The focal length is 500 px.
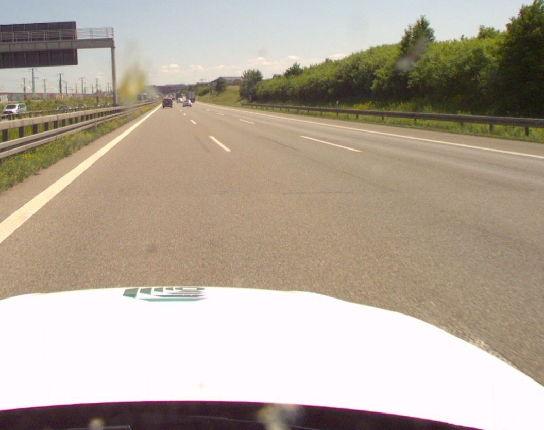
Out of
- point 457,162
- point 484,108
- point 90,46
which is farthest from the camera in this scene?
point 90,46

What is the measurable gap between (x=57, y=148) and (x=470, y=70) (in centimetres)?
3284

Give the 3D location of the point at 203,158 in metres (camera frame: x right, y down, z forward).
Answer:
(-1.85, -1.43, 13.35)

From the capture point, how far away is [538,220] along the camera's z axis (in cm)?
727

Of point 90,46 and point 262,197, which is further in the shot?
point 90,46

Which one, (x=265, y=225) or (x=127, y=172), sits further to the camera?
(x=127, y=172)

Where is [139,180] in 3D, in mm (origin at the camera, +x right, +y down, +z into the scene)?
(-2563, -590, 9494)

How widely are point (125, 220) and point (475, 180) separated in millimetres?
6890

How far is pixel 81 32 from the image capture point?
140ft

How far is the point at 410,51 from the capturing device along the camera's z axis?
48.3 metres

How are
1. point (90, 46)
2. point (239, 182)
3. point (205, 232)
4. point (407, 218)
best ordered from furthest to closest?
point (90, 46) > point (239, 182) > point (407, 218) > point (205, 232)

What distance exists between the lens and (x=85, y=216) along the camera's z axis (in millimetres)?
6543

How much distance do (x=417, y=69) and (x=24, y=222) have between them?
141ft

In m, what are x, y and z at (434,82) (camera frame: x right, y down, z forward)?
(12.37, -10.34, 41.82)

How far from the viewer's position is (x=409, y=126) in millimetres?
27528

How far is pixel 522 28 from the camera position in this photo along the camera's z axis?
3315cm

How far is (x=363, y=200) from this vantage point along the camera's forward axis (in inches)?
322

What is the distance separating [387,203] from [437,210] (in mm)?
685

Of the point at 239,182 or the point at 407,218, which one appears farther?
the point at 239,182

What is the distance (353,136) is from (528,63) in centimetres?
1784

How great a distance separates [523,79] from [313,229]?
33.3 m

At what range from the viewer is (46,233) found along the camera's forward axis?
5729 mm

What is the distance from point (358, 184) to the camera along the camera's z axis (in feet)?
31.2
